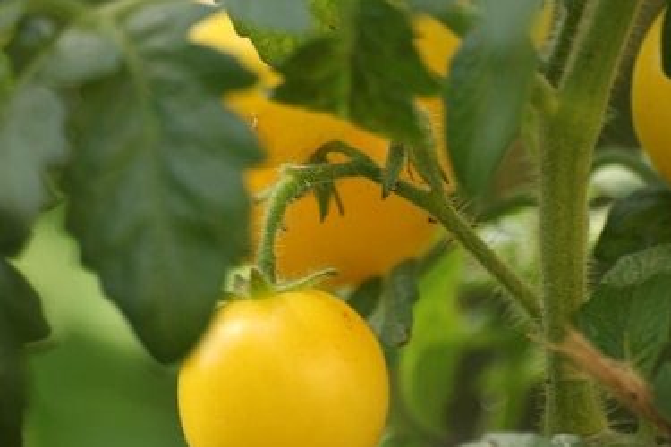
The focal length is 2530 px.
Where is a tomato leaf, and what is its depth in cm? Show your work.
Location: (163, 177)
Edge pixels: (163, 6), (163, 360)
Size in pixels = 360 - 6 = 354 px
Real size ≈ 4.5 cm
Depth = focal length × real size / size in pixels = 2530 × 4.5 / 354 = 32.2 cm
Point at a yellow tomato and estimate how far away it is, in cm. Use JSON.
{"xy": [283, 397], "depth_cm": 36.6}
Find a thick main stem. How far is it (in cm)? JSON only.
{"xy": [575, 172], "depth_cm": 38.1}
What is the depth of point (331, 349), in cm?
37.0
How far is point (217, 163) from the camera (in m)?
0.323
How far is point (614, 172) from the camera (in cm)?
47.4
